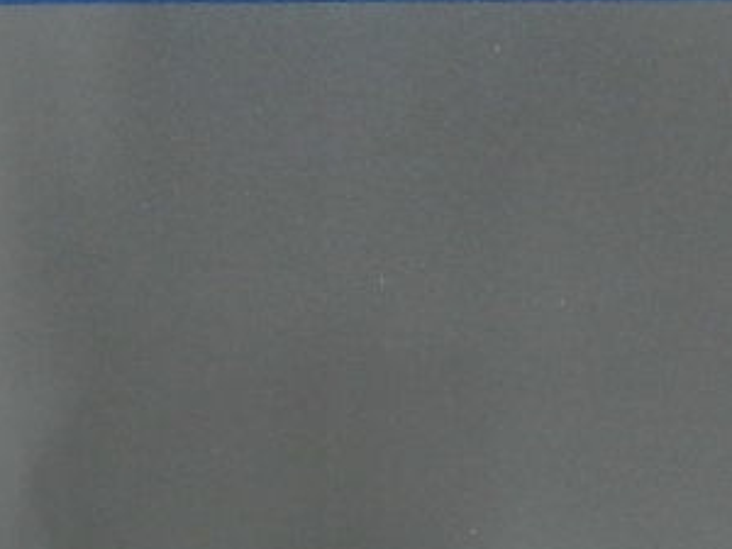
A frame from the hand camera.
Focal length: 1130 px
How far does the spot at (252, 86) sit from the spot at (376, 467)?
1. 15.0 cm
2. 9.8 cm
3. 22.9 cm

2. 9.8 cm

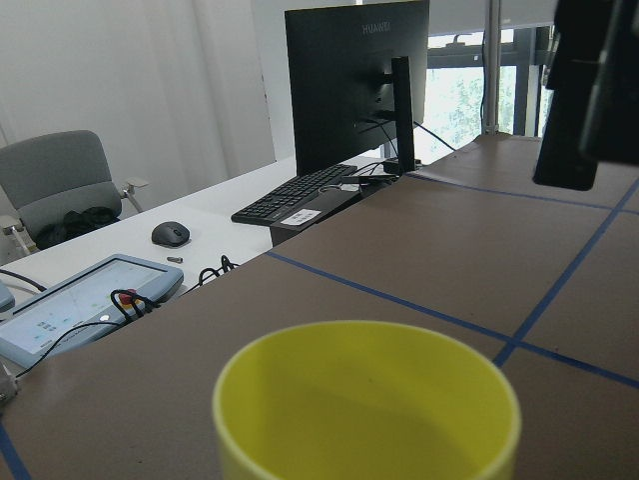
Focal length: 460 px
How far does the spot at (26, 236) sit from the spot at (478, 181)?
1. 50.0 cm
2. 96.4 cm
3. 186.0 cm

3. 186.0 cm

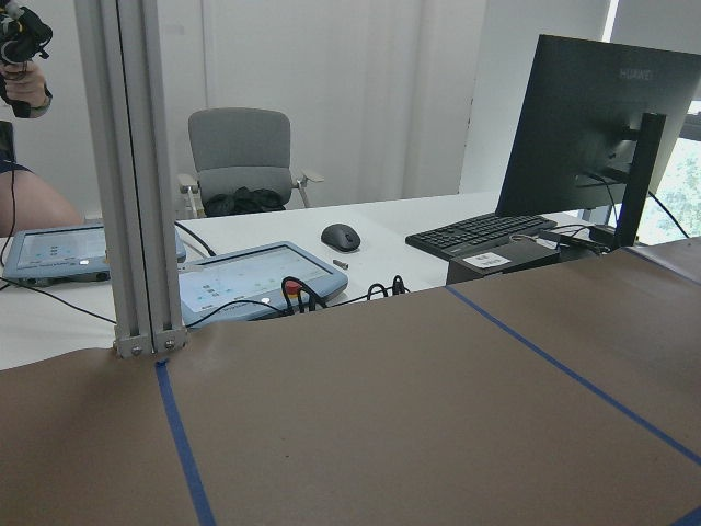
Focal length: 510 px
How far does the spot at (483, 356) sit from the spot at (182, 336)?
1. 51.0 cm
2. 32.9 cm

2. 32.9 cm

